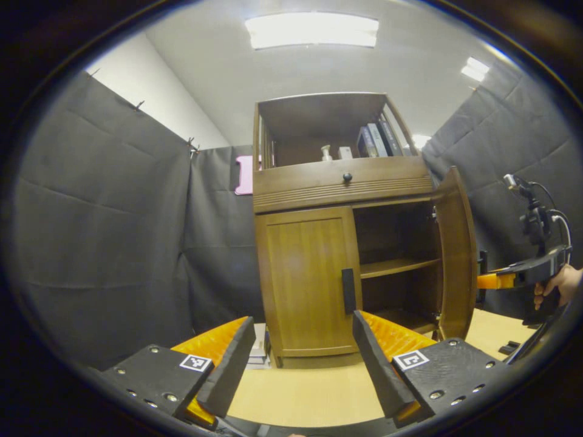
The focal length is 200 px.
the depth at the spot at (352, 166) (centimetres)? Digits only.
56.9
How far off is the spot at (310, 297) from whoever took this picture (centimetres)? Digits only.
51.9
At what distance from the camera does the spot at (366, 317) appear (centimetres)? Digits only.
13.2
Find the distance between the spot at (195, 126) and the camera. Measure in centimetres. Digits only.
172.6
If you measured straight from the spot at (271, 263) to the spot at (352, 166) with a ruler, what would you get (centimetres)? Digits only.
41.6
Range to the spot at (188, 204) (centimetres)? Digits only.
126.9
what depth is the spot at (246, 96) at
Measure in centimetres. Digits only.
180.4
